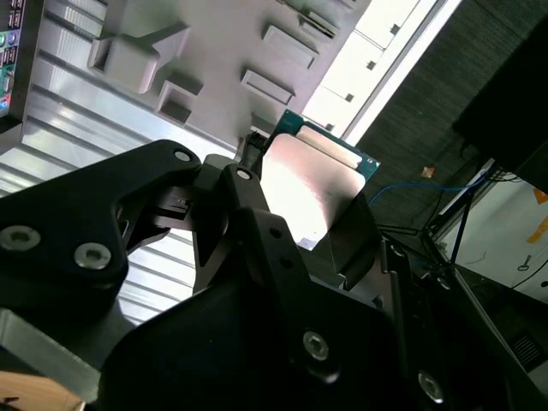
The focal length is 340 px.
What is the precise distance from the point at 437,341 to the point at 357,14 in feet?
1.068

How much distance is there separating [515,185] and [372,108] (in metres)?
1.131

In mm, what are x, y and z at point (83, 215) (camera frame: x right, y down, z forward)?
(-40, 3, 72)

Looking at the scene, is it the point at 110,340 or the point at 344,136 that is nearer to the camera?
the point at 110,340

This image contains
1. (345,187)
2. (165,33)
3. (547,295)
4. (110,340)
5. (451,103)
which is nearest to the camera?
(110,340)

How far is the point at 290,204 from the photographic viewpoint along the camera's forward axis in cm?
16.1

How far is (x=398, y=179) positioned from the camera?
1.363m

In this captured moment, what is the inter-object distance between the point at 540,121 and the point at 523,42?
1.117 feet

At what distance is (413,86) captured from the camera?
117.2 cm

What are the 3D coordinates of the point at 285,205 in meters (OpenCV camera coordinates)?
(0.006, 0.001, 0.161)

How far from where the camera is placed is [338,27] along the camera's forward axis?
0.331 metres

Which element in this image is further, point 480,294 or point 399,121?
point 480,294

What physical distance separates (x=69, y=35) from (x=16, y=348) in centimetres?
36.7

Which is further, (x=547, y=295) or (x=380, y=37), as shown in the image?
(x=547, y=295)

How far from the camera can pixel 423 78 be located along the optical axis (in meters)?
1.157

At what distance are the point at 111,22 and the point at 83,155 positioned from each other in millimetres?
160

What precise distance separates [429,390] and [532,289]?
188.5cm

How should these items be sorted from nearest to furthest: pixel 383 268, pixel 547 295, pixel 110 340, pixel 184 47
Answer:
pixel 110 340 → pixel 383 268 → pixel 184 47 → pixel 547 295

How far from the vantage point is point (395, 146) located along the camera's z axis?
1.289m

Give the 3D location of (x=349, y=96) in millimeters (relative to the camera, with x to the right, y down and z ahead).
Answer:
(85, -118, 375)

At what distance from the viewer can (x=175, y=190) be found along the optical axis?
10.8 cm

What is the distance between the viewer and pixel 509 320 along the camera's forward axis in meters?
1.558

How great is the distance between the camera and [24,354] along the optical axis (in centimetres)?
6.2
